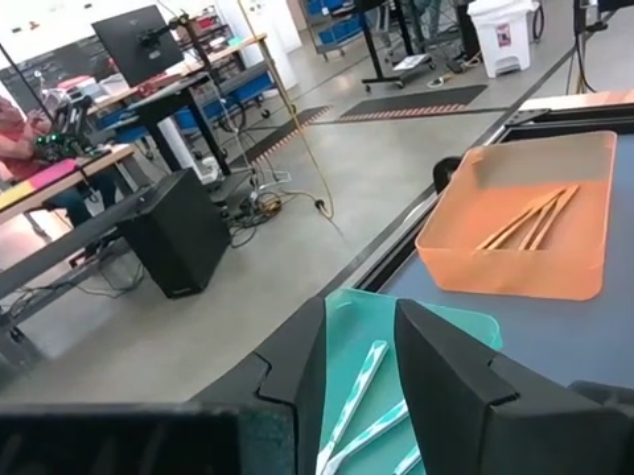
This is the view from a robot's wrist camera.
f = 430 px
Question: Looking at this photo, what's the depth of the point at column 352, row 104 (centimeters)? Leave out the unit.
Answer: 456.4

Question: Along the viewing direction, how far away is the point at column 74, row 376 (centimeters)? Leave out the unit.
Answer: 221.4

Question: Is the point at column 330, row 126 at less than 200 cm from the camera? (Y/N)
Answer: N

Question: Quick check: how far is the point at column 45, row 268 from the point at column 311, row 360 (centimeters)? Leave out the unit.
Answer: 284.5

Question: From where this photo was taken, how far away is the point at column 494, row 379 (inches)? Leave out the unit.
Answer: 2.5

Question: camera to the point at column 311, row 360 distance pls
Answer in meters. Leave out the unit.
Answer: 0.072

